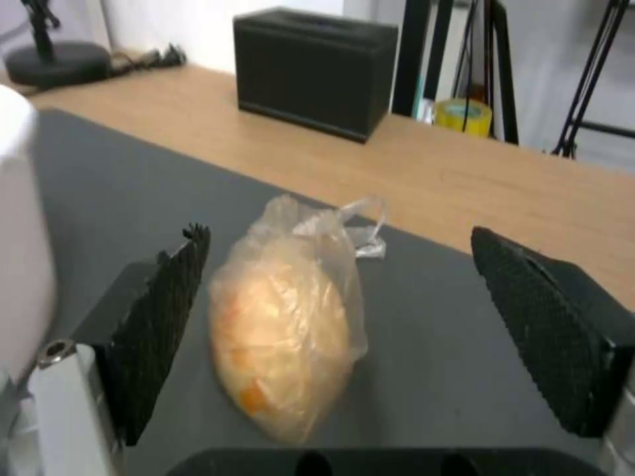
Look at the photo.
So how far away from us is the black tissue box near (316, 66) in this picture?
The black tissue box near (316, 66) sits 40cm from the camera.

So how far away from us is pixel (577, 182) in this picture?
Pixel (577, 182) sits 35cm from the camera.

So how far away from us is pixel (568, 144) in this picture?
Pixel (568, 144) sits 170cm from the camera.

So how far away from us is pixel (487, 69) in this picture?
Pixel (487, 69) sits 216cm from the camera.

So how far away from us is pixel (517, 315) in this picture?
Pixel (517, 315) sits 10cm from the camera.

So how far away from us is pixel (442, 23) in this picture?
Pixel (442, 23) sits 105cm from the camera.

